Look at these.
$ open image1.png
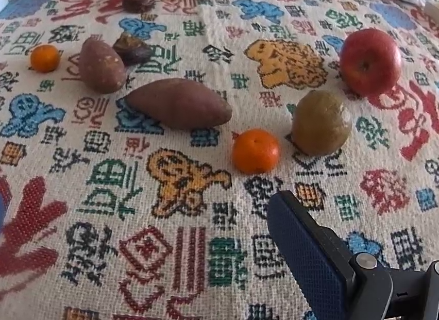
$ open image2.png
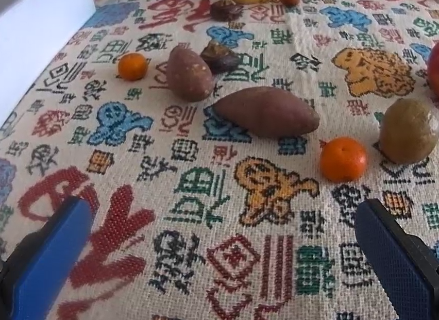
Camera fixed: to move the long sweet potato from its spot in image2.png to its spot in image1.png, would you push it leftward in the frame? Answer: Yes
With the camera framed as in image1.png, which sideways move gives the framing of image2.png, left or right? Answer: Left
